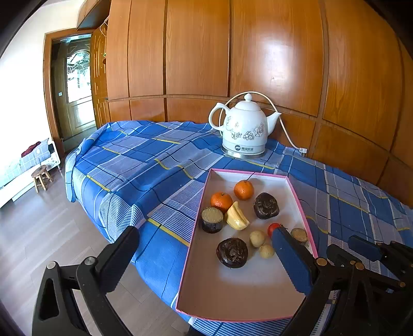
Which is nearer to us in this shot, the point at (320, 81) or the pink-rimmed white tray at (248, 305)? pink-rimmed white tray at (248, 305)
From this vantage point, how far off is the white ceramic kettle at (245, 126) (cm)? 43.2
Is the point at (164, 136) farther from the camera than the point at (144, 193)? Yes
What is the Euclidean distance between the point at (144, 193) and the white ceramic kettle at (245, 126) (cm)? 32.7
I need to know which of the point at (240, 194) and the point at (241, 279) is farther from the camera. point at (240, 194)
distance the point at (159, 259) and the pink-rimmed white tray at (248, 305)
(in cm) 14.6
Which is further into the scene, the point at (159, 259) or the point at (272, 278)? point at (159, 259)
